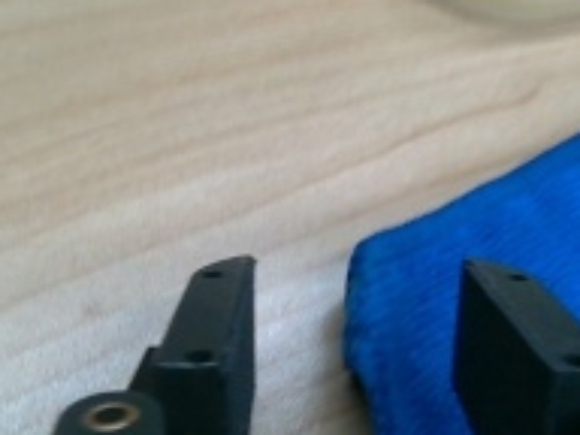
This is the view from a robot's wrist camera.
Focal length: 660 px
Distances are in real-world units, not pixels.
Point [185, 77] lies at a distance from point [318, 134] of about 3.3cm.
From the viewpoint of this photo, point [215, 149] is 14.1cm away.
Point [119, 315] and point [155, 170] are 3.4cm apart.
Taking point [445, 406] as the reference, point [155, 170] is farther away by 3.9cm.
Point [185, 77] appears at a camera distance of 15.3cm.
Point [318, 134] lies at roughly 14.9cm from the camera.
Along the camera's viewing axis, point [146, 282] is 12.0cm out.
